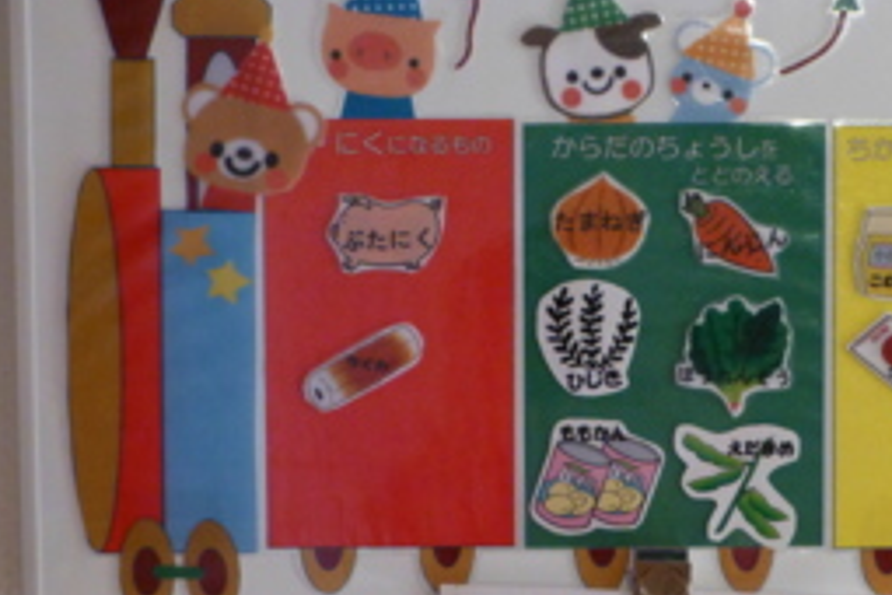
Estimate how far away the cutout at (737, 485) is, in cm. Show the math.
Opposite edges: (674, 449), (800, 449)
Physical span ≈ 7.7 cm
Apparent span = 800 - 674 = 126 px
Focal length ≈ 1410 px
Distance from the camera = focal length × physical span / apparent span = 1410 × 7.7 / 126 = 86.2 cm
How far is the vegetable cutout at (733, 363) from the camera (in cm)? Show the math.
Opposite edges: (735, 295), (735, 415)
Physical span ≈ 7.3 cm
Apparent span = 415 - 295 = 120 px
Distance from the camera = focal length × physical span / apparent span = 1410 × 7.3 / 120 = 85.8 cm
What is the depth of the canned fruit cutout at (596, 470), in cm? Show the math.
Opposite edges: (538, 477), (660, 477)
Physical span ≈ 7.4 cm
Apparent span = 660 - 538 = 122 px
Distance from the camera = focal length × physical span / apparent span = 1410 × 7.4 / 122 = 85.5 cm
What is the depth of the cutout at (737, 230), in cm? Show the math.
Opposite edges: (680, 208), (787, 239)
Physical span ≈ 6.8 cm
Apparent span = √((787 - 680)² + (239 - 208)²) = 111 px
Distance from the camera = focal length × physical span / apparent span = 1410 × 6.8 / 111 = 86.4 cm
